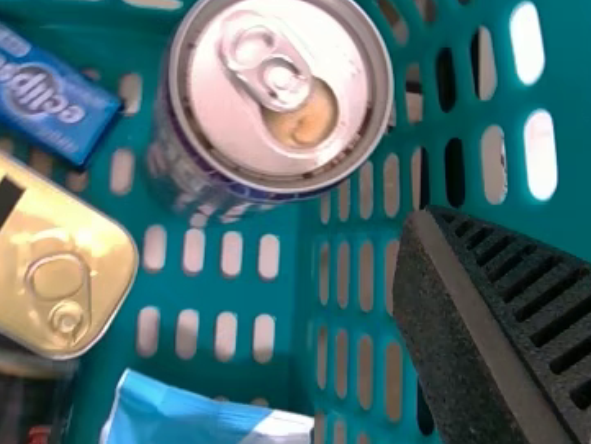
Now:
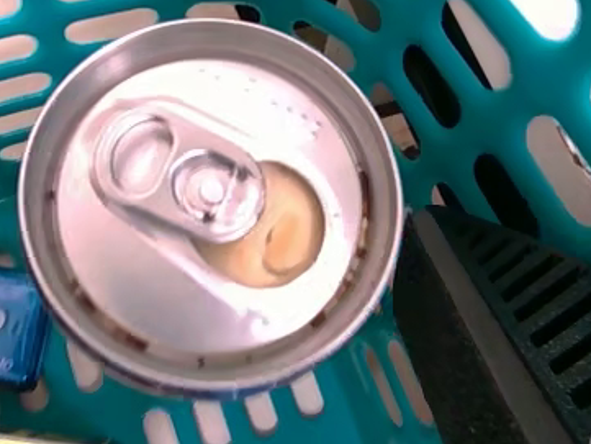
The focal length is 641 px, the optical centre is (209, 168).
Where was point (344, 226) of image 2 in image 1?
[345, 133]
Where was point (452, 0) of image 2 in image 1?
[482, 30]
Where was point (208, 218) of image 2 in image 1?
[273, 95]
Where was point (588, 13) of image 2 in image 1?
[546, 75]
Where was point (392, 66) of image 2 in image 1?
[429, 55]
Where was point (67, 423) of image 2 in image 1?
hidden
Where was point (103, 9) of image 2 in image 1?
out of view
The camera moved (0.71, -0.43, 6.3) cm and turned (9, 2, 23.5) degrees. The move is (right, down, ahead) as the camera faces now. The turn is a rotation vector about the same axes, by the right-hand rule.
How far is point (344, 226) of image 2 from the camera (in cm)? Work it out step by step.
In image 1: (345, 133)
Lens distortion: small
Without the rotation = (345, 133) rotated by (-9, -2, -23.5) degrees = (317, 185)
Disparity in y = 185 - 226 = -41 px
Pixels from centre = 185 - 168 = 17 px
Depth = (focal length * move down - pixels from centre * move ahead) / disparity = (641 * (-0.43) - 17 * 6.3) / (-41) = (-275.63 - 107.1) / (-41) = -382.73 / (-41) = 9.3 cm
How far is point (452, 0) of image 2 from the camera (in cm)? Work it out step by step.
In image 1: (482, 30)
Lens distortion: small
Without the rotation = (482, 30) rotated by (-9, -2, -23.5) degrees = (394, 43)
Disparity in x = 394 - 452 = -58 px
Pixels from centre = 394 - 209 = 185 px
Depth = (focal length * move right - pixels from centre * move ahead) / disparity = (641 * 0.71 - 185 * 6.3) / (-58) = (455.11 - 1165.5) / (-58) = -710.39 / (-58) = 12.2 cm
